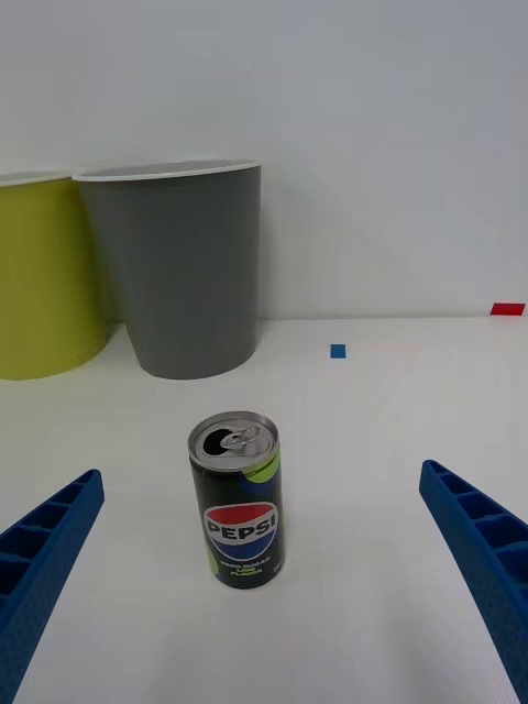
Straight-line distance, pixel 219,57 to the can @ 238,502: 51 centimetres.
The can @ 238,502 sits 24 centimetres from the camera.
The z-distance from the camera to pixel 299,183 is 56 centimetres.
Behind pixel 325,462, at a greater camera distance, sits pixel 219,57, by 13 centimetres.
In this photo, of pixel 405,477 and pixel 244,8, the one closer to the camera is pixel 405,477.
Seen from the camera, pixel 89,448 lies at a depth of 41 centimetres.
